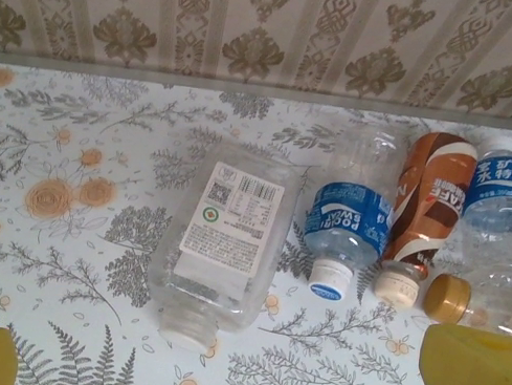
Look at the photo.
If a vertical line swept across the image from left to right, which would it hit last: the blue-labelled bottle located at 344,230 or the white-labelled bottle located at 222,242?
the blue-labelled bottle
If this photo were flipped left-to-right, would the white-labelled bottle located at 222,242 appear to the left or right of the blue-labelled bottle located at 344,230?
right
